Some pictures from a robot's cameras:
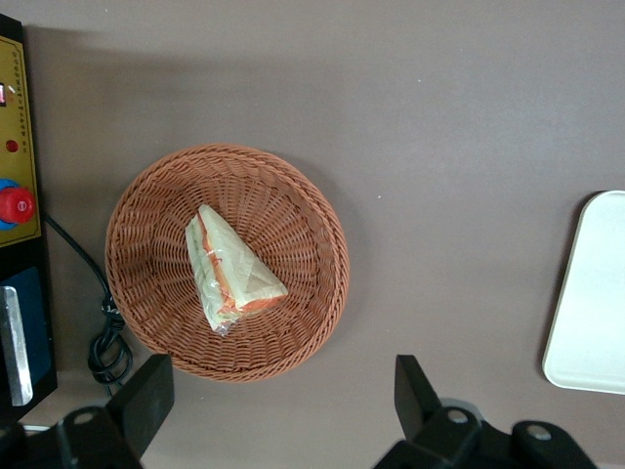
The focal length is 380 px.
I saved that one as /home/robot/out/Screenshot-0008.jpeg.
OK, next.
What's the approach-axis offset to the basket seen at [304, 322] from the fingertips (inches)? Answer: 12.1 inches.
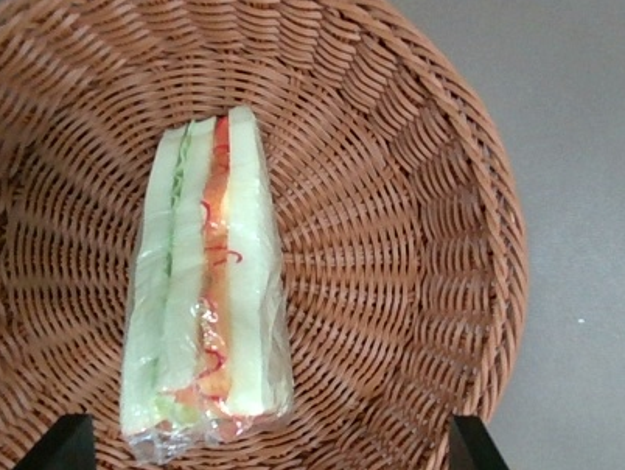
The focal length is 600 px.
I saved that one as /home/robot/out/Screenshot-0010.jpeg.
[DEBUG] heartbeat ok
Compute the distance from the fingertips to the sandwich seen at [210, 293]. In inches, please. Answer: 2.7 inches.
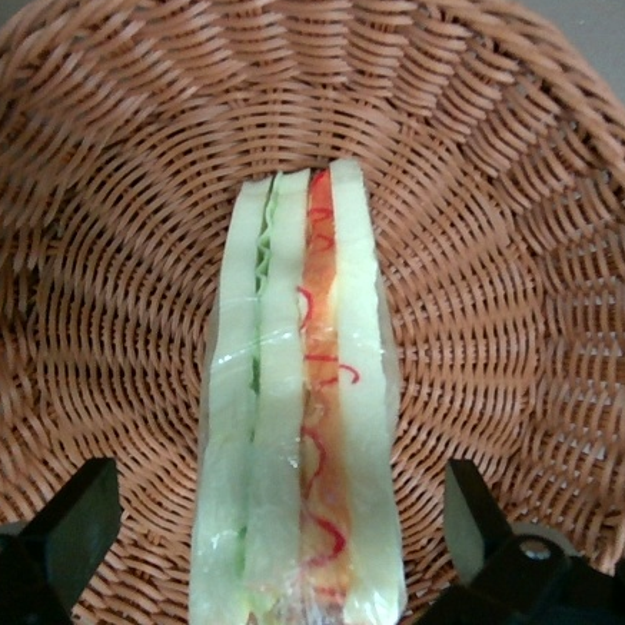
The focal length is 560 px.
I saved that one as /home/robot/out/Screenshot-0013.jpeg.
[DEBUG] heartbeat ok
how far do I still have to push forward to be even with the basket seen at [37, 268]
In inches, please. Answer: 3.0 inches.
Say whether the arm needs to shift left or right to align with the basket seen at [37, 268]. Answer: Left.
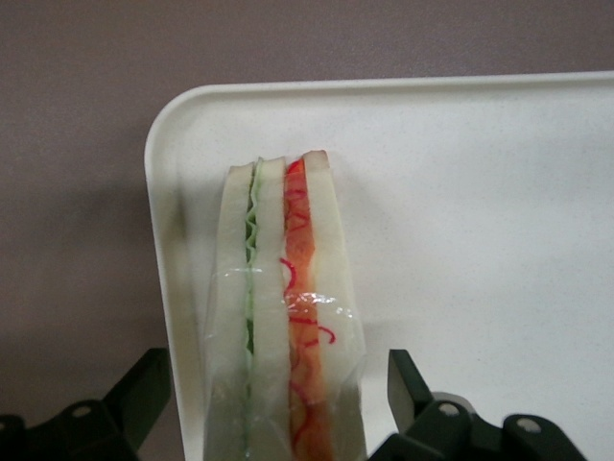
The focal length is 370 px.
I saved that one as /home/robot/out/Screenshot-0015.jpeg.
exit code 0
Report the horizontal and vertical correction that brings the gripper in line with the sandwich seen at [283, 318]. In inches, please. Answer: Right: 0.1 inches, then up: 1.2 inches.
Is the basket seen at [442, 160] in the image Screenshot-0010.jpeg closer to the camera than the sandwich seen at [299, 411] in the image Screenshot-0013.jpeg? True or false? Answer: False.
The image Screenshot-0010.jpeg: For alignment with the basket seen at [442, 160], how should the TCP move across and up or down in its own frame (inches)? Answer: Right: 2.7 inches, then up: 2.5 inches.
